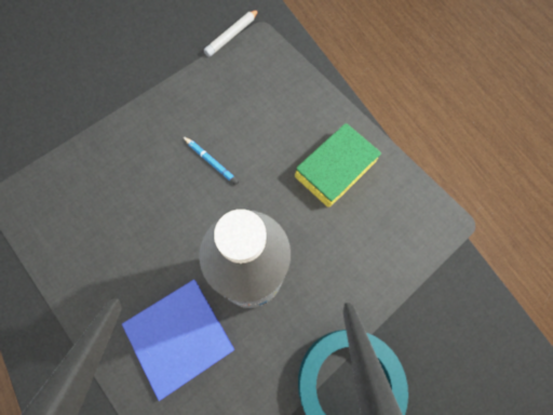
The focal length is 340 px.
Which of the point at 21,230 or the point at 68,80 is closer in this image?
the point at 21,230

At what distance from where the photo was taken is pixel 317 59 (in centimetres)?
49.7

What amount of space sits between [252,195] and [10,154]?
31.0 centimetres

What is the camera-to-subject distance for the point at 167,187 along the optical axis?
0.425m

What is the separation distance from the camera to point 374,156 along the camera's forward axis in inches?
16.57

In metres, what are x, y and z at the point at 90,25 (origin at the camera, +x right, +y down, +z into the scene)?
(-0.272, -0.266, 0.502)

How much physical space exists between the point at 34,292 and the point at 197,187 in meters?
0.213

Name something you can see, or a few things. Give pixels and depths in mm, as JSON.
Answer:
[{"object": "sponge", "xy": [337, 164], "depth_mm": 415}, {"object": "pencil", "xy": [212, 161], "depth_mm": 430}, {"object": "tile", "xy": [177, 338], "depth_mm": 364}, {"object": "bottle", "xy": [243, 246], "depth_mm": 201}, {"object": "marker", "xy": [229, 34], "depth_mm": 490}]

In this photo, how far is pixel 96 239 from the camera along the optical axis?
0.401 metres

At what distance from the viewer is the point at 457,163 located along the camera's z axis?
3.976ft

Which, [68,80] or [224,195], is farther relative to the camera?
[68,80]

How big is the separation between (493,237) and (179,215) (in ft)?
3.605

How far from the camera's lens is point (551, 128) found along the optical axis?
127.4 centimetres

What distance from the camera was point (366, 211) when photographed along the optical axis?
425 mm

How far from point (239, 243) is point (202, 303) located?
0.202 m

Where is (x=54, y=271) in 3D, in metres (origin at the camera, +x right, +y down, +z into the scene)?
(-0.250, 0.073, 0.388)

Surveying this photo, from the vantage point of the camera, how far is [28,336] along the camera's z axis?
36.7 cm

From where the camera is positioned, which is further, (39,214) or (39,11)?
(39,11)
